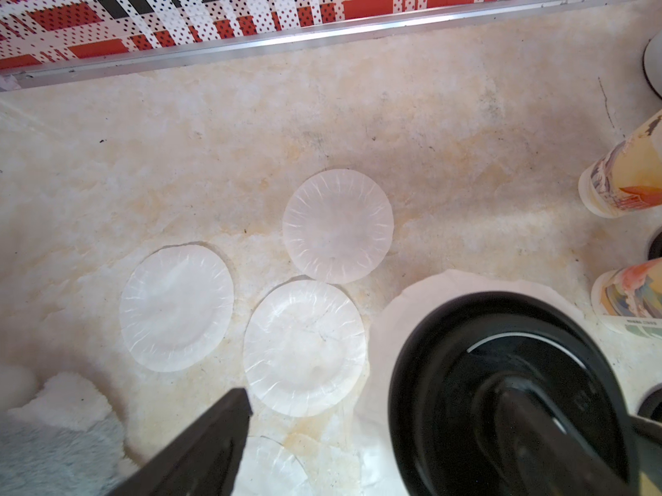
gripper has to go left to reach the black lid at pixel (x=448, y=372)?
No.
How far in the gripper's pointing direction does the black lid at pixel (x=448, y=372) lie beyond the fingertips?
About 6 millimetres.
From the gripper's perspective, how far above or below its aim is the black lid at pixel (x=448, y=372)?
Up: 6 millimetres.
